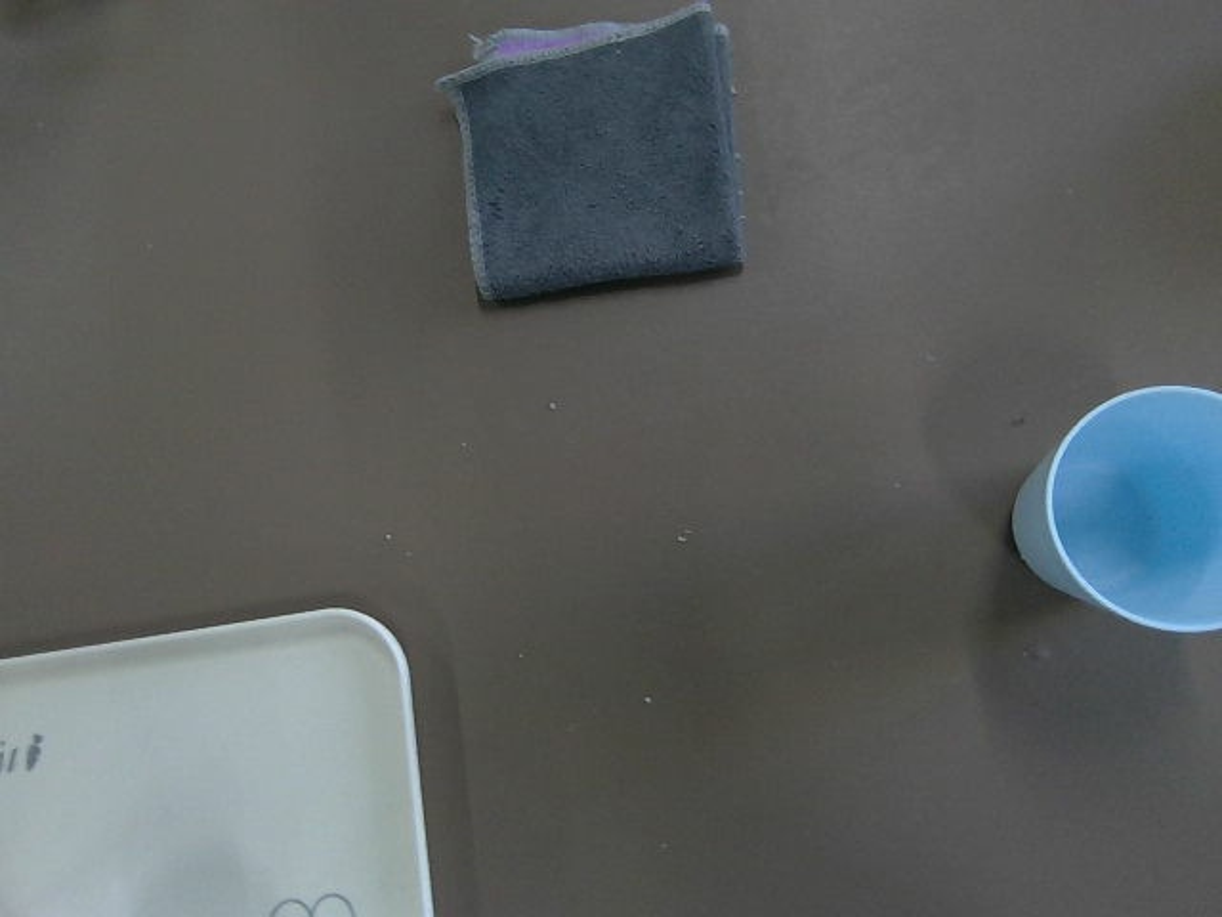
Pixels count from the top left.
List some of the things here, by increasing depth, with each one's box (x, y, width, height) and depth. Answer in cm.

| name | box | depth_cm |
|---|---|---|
| blue plastic cup | [1012, 386, 210, 246] | 35.0 |
| white tray | [0, 609, 432, 308] | 39.7 |
| gray cloth | [439, 4, 304, 296] | 40.6 |

